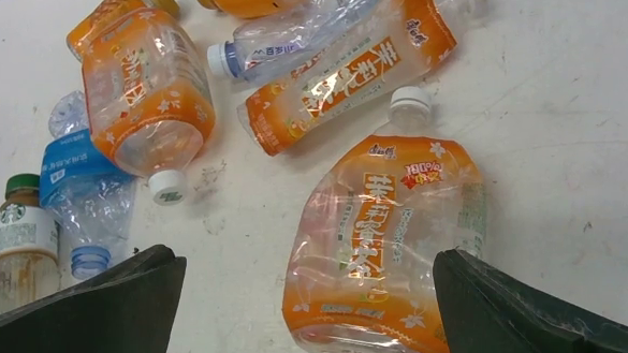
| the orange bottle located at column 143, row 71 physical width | 108 mm |
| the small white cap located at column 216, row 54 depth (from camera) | 414 mm |
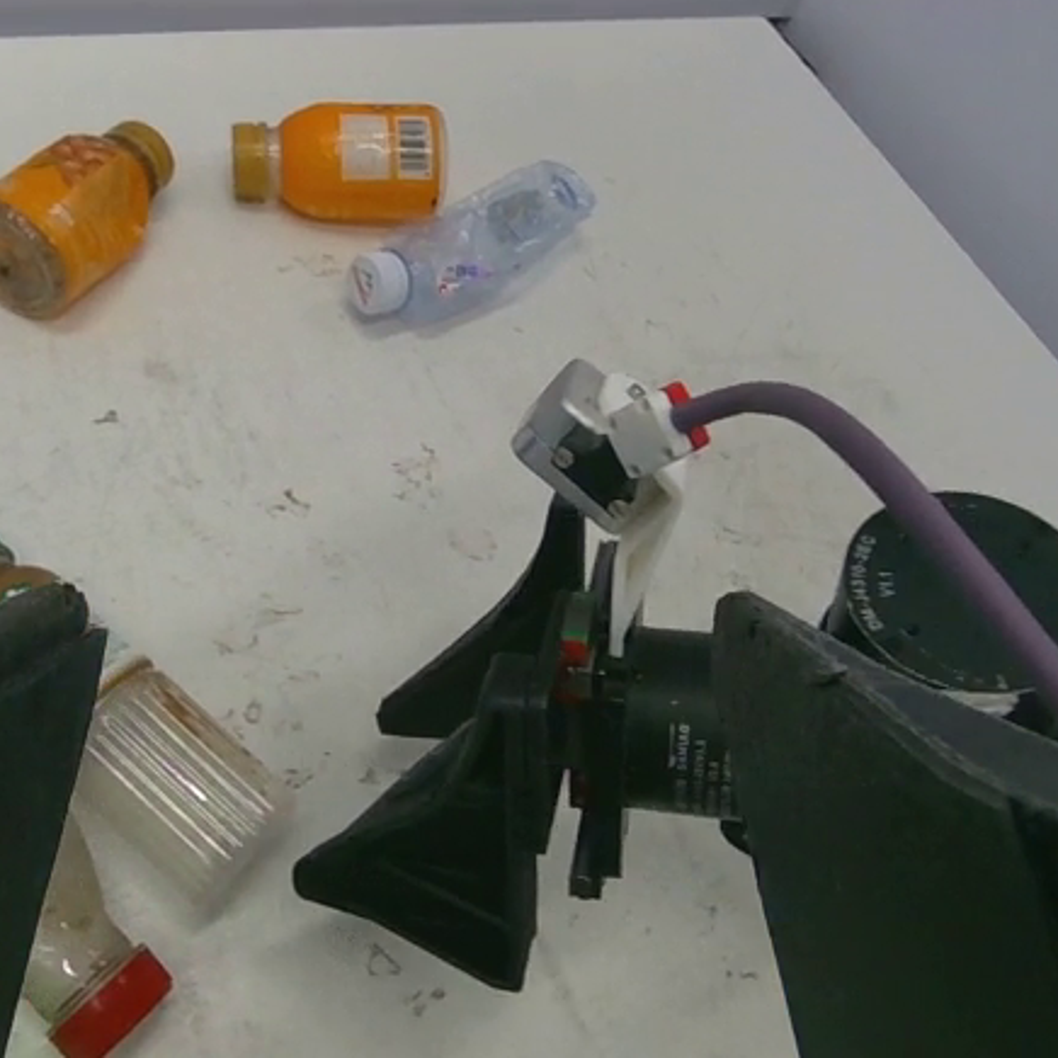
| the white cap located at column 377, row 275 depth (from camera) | 545 mm |
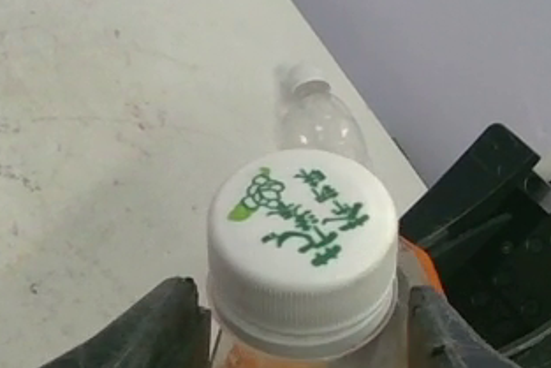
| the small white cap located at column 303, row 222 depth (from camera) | 130 mm |
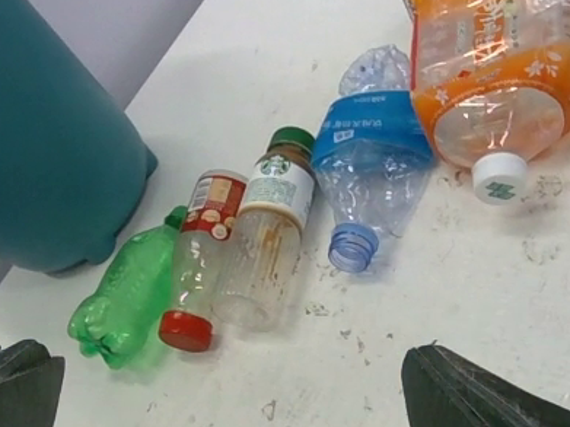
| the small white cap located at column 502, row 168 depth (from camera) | 364 mm |
